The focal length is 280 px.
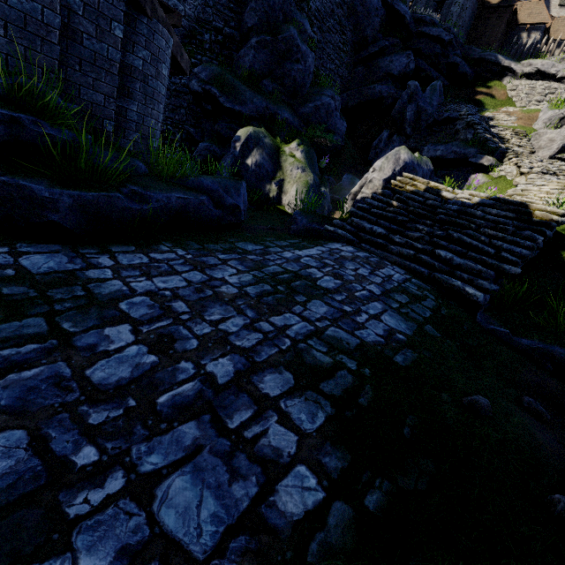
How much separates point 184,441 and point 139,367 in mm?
691

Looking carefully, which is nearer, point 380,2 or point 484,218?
point 484,218

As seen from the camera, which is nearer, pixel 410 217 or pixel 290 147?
pixel 410 217

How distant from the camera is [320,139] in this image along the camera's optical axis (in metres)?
15.6

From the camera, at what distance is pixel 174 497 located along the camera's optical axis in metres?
1.42

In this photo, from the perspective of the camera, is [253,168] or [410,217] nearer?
[410,217]

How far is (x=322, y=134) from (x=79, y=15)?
41.1 feet

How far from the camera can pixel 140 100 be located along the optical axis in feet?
19.0

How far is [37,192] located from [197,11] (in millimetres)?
16656

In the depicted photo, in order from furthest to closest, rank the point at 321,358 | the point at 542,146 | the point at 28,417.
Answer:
the point at 542,146 > the point at 321,358 > the point at 28,417

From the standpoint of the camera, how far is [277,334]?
2.69m

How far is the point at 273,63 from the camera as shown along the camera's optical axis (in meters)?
14.5

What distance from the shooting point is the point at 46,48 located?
4.07 metres

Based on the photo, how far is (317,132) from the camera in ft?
49.0

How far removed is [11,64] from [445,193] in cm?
899

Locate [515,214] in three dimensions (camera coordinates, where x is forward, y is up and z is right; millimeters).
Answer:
(6445, 1541, 5307)

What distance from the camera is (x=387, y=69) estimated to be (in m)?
22.6

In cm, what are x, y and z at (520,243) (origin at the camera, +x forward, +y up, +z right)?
(569, 79, 479)

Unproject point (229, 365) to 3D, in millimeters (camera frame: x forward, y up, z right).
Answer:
(2197, -649, -415)

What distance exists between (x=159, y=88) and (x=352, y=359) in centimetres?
692

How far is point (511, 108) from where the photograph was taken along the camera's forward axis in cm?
2328

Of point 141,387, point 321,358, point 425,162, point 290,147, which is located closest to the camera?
point 141,387

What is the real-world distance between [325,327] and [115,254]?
265 cm
